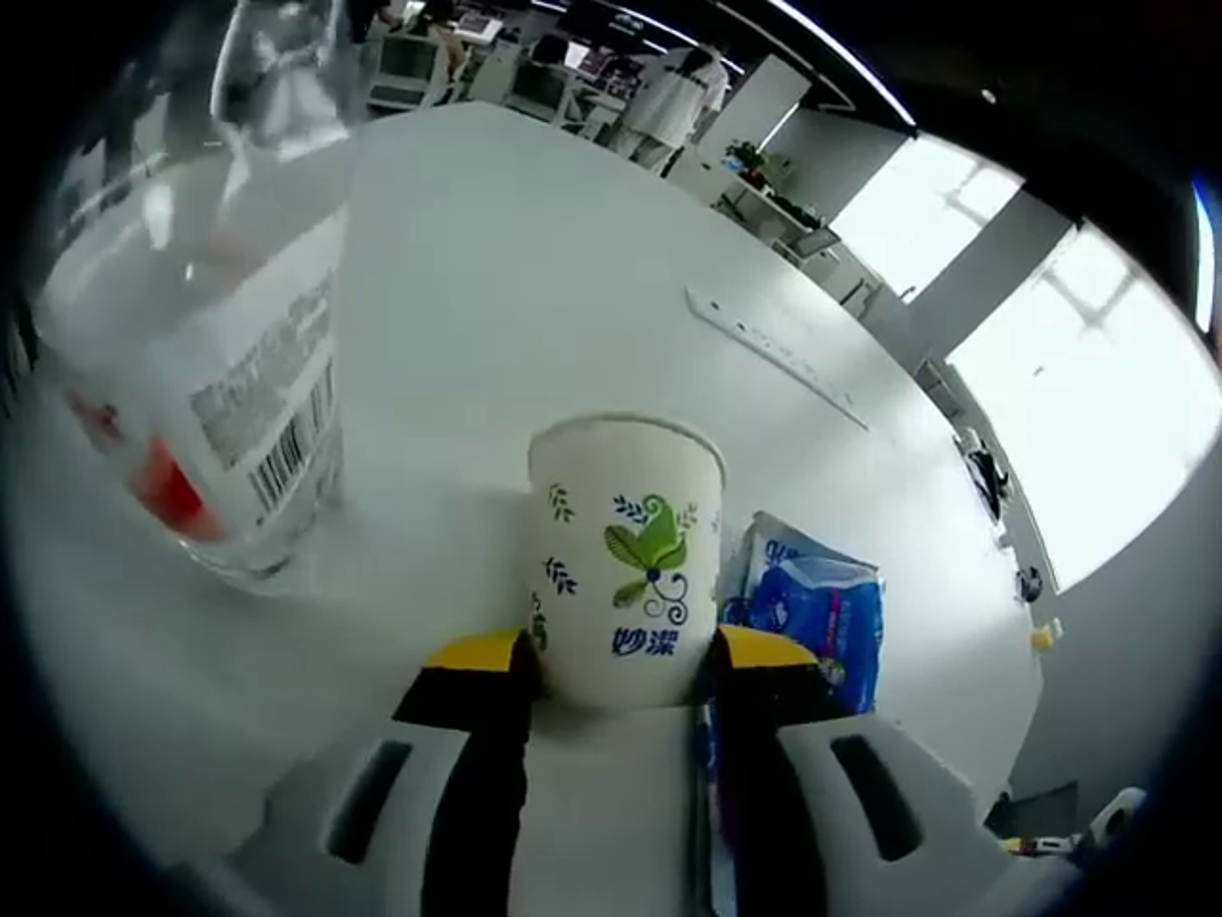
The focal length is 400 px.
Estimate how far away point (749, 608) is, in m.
0.16
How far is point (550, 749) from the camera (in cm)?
10.7
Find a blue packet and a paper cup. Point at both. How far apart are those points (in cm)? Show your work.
Blue packet: pixel (821, 614), depth ≈ 16.1 cm
Paper cup: pixel (627, 566), depth ≈ 9.7 cm
Offset in the image plane ≈ 10.4 cm
Depth offset = 16.1 − 9.7 = 6.4 cm
Total distance = √(offset in the image plane² + depth offset²) = √(10.4² + 6.4²) = 12.2 cm
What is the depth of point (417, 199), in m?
0.24
